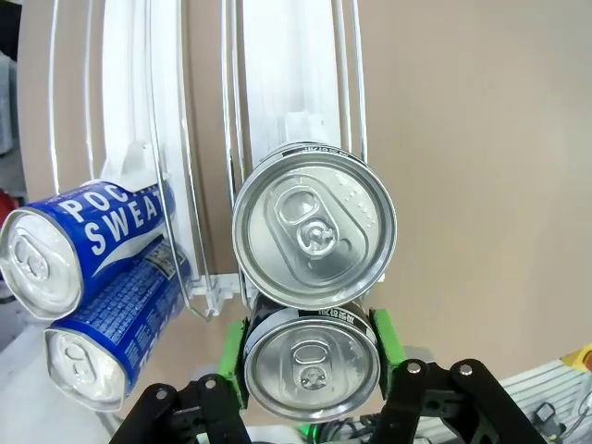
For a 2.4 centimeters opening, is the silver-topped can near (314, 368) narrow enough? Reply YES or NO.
NO
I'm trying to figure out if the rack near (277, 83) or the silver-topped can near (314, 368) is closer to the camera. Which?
the silver-topped can
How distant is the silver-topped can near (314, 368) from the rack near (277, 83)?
0.189 meters
